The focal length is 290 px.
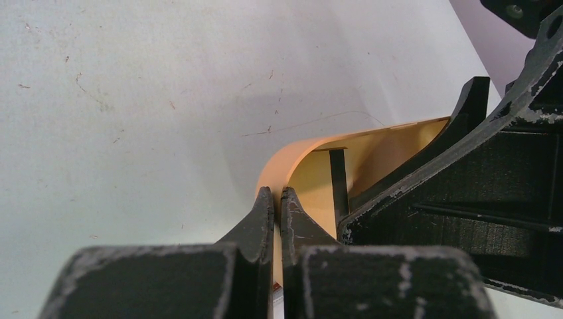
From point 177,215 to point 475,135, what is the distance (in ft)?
0.65

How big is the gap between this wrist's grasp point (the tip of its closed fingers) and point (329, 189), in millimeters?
57

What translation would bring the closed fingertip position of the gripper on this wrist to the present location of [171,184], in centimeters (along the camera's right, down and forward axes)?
(-8.7, 0.1, 7.6)

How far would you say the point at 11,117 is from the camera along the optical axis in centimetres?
20.5

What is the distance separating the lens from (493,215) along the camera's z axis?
0.346 feet

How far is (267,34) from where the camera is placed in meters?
0.31

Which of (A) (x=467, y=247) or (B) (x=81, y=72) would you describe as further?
(B) (x=81, y=72)

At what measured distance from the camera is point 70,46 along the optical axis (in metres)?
0.24

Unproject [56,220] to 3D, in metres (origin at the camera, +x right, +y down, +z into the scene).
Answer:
(-0.155, 0.041, 0.194)

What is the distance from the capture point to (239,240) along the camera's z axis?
0.08 m

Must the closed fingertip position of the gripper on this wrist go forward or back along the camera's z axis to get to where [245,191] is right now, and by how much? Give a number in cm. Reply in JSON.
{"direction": "forward", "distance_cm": 9.4}

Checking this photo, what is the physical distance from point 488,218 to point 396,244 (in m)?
0.04

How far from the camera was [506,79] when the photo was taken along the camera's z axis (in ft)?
1.47

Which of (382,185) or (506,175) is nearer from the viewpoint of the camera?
(506,175)

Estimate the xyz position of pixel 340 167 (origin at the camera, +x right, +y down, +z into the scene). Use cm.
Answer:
(4.0, 0.5, 20.0)

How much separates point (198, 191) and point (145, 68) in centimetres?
12.0

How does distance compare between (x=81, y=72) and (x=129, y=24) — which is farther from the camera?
(x=129, y=24)

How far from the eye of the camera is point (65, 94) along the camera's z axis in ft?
0.73

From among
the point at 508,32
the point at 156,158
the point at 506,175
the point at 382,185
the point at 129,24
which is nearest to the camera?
the point at 506,175

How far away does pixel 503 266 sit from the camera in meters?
0.10

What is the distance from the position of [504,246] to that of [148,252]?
0.12 metres

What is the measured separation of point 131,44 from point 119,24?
0.076 feet

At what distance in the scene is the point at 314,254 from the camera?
0.110 feet

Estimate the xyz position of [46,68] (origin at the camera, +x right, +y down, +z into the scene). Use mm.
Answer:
(-188, -73, 224)

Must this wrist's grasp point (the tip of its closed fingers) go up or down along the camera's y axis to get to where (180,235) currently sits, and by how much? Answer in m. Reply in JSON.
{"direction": "down", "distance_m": 0.039}

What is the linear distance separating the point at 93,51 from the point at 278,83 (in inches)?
6.51

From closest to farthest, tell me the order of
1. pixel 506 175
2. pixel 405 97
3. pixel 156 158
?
pixel 506 175 < pixel 156 158 < pixel 405 97
